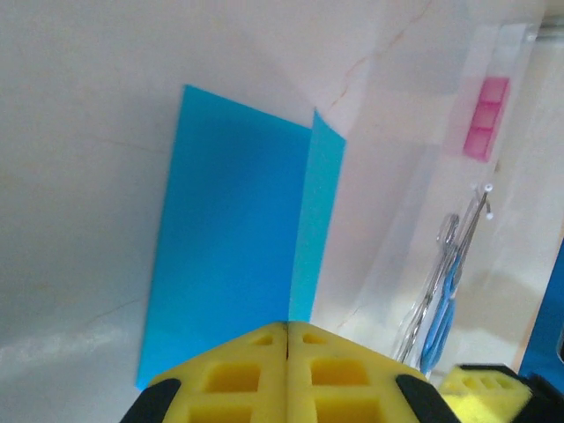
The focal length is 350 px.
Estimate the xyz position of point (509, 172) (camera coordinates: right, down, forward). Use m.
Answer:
(0.437, -0.074, 0.661)

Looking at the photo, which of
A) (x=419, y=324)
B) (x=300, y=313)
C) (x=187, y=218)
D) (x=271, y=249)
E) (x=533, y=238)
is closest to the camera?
(x=187, y=218)

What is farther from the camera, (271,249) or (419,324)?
(419,324)

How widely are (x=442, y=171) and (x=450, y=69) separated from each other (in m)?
0.100

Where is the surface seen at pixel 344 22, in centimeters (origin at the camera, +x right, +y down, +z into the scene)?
(2.7, -8.1, 14.8)

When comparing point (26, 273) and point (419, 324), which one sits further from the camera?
point (419, 324)

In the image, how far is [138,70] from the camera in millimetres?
87

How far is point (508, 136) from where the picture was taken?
2.189 ft

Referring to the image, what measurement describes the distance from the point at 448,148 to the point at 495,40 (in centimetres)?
14.8

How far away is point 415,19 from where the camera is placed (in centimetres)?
20.3

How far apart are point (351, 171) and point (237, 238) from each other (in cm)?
8.6

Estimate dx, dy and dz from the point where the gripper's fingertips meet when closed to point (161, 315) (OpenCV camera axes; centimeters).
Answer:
(-4.1, -0.1, 1.9)

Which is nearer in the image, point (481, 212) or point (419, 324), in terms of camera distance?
point (419, 324)

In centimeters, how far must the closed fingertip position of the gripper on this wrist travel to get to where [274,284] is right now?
6.5

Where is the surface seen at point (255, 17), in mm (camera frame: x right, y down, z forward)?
(-9, -62, 111)

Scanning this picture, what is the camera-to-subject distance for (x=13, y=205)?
0.073 meters

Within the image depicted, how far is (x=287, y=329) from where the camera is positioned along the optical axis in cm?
8.5

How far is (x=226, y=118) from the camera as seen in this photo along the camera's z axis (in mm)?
112

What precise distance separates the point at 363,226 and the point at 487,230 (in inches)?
22.48

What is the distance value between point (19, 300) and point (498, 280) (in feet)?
2.469

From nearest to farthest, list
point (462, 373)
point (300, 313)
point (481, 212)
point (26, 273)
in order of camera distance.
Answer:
point (26, 273)
point (300, 313)
point (462, 373)
point (481, 212)

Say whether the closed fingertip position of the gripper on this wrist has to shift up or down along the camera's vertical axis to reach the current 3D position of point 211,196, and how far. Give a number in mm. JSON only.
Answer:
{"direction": "up", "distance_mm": 40}

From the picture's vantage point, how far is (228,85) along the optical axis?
0.109 metres

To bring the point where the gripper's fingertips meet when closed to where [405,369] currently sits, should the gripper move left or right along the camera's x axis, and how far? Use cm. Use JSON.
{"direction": "right", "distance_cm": 2.2}

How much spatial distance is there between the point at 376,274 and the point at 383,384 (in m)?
0.211

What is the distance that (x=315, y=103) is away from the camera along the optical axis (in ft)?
0.483

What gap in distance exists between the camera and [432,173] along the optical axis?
311 mm
